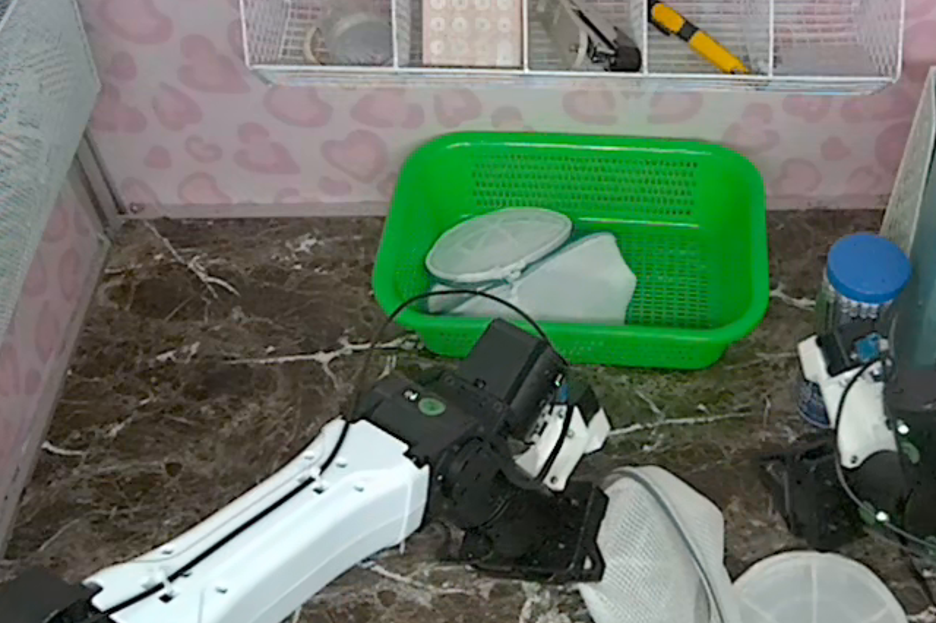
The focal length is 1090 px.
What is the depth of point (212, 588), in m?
0.49
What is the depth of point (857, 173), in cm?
124.7
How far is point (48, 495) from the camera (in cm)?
101.0
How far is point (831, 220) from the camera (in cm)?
122.6
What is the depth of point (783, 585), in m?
0.93
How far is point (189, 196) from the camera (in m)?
1.27
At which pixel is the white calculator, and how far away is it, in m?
(473, 18), 0.964 m
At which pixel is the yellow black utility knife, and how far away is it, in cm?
(664, 16), 100.8 cm
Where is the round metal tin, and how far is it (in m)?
(359, 37), 0.946 m
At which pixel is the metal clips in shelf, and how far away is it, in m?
(581, 40), 0.909 m
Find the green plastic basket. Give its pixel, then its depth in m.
(629, 246), 1.197 m
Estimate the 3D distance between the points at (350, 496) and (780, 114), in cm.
76.8
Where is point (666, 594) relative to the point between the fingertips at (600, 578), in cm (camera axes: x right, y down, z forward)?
5.2, 2.1, 3.2
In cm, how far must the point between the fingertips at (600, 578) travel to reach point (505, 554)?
11.5
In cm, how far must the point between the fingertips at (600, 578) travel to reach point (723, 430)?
26.6
